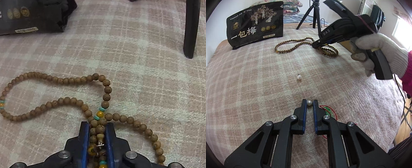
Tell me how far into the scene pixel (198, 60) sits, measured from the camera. 14.4 centimeters.
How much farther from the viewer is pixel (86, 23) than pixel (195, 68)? 5.4 centimeters.
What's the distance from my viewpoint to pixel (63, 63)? 16.4 centimeters.
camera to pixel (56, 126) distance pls 12.9 centimeters.
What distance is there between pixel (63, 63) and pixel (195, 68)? 14.9 centimeters.
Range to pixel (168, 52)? 15.4 centimeters.
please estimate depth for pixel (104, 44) 17.0 centimeters.
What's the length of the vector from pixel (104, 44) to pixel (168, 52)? 7.6 centimeters.
